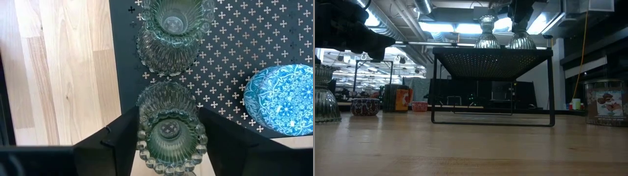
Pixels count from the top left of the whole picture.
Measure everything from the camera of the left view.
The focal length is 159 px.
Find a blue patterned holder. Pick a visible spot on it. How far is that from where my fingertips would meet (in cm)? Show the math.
Where the fingertips would meet: pixel (171, 115), depth: about 10.9 cm
Blue patterned holder: pixel (280, 99), depth: about 13.3 cm
Ahead = object depth - fingertip depth = 13.3 - 10.9 = 2.4 cm
Right of the fingertips: about 9.5 cm
Down from the fingertips: about -0.9 cm
Total distance = sqrt(ahead^2 + right^2 + down^2) = sqrt(2.4^2 + 9.5^2 + (-0.9)^2) = 9.8 cm
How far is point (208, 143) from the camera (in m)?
0.089
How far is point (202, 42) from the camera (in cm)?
17.0
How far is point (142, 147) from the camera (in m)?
0.083
